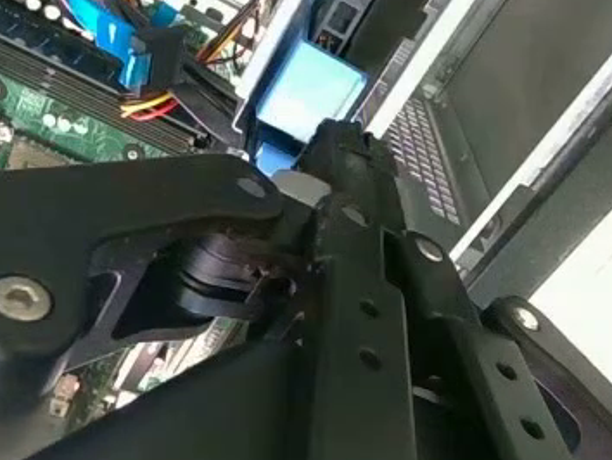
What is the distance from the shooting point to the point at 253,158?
203 mm

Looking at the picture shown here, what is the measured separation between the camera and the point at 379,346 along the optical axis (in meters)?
0.085

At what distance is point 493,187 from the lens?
0.257 meters

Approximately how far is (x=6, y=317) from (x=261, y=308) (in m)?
0.049

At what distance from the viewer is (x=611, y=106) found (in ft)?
0.578

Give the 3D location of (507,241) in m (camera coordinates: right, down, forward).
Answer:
(0.058, 0.003, 0.197)

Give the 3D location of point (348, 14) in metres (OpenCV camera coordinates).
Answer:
(0.011, -0.058, 0.183)

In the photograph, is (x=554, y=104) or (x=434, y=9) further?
(x=554, y=104)

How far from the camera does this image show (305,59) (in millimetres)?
186

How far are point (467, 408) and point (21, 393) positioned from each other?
5.4cm

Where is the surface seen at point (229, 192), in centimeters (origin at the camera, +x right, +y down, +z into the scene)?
(-1.2, -0.6, 10.9)

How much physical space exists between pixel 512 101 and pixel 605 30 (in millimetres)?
51

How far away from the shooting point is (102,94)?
33.2 cm

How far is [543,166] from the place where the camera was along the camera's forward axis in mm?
190

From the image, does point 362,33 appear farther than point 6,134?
No

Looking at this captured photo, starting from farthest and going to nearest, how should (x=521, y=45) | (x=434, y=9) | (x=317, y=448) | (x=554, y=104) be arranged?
(x=521, y=45), (x=554, y=104), (x=434, y=9), (x=317, y=448)

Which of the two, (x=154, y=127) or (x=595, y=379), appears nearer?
(x=595, y=379)

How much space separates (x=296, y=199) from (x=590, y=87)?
0.098m

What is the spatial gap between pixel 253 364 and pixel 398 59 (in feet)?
0.423

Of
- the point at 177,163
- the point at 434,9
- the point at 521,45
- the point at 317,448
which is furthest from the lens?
the point at 521,45

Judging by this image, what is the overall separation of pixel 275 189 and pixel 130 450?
0.062 m

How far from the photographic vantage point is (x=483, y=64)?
313 millimetres

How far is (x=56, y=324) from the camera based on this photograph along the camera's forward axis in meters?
0.070
